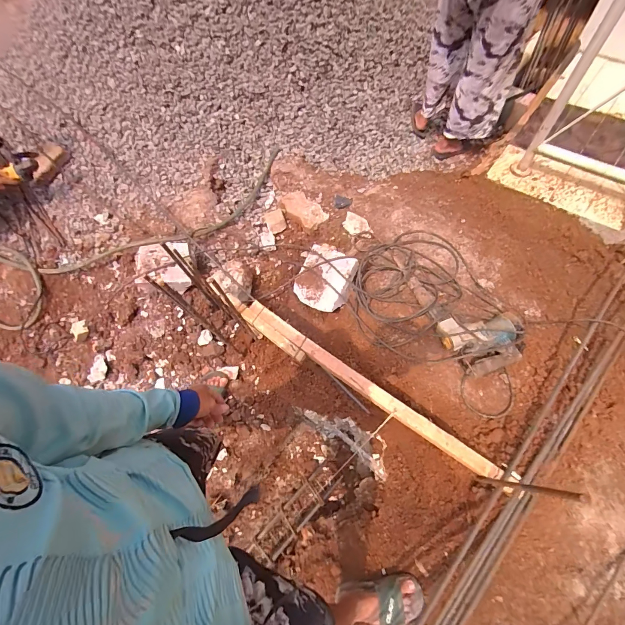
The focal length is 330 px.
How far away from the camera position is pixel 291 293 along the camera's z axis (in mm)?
1273

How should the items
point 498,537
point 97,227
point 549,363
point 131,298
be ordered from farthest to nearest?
point 97,227 > point 131,298 > point 549,363 > point 498,537

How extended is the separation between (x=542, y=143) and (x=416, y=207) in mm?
546

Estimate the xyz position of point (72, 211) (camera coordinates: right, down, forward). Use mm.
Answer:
(-1000, -422, 1371)

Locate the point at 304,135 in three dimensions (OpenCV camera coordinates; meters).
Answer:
(-0.039, -0.832, 1.549)

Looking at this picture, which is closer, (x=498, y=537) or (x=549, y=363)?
(x=498, y=537)

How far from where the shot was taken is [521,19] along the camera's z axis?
3.730 feet

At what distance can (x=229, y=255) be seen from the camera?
4.408 feet

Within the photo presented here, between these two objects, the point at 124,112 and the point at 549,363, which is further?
the point at 124,112

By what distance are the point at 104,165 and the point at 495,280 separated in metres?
1.646

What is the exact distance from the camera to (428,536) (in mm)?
943

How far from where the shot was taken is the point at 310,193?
1.388m

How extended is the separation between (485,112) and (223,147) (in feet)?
3.765

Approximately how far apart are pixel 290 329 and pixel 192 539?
0.663 metres

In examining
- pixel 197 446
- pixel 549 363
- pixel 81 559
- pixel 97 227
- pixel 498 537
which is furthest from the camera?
pixel 97 227

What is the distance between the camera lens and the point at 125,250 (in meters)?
1.243

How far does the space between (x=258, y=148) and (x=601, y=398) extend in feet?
5.145

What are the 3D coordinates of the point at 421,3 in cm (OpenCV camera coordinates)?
(67.2, -190.3, 203.0)

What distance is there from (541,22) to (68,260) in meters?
2.607

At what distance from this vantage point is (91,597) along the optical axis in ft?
0.721

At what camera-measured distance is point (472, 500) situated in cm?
84.9

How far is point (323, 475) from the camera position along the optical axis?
1407 mm

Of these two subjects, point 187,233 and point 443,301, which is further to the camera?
point 187,233
